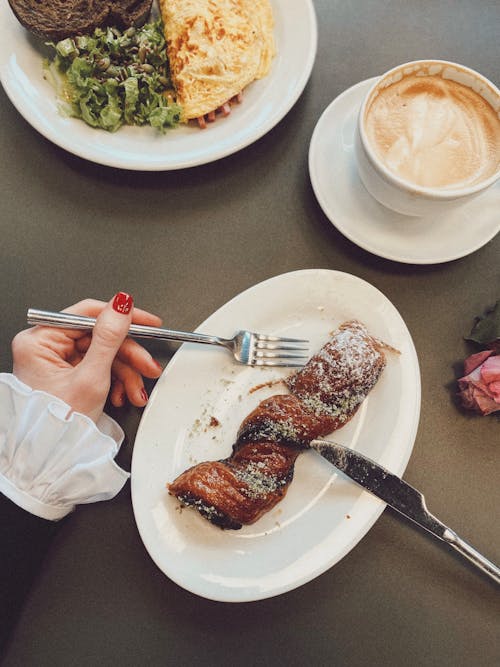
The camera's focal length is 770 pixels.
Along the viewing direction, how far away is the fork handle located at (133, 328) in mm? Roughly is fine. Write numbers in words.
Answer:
Five hundred twelve millimetres.
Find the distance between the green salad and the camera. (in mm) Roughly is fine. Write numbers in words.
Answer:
Five hundred sixty-five millimetres.
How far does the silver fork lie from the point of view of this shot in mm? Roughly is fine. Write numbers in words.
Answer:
Five hundred twenty-one millimetres.
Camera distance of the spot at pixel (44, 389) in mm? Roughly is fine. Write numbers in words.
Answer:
Four hundred ninety-two millimetres.
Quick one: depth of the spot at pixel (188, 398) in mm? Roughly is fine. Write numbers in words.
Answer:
Five hundred twenty-one millimetres.
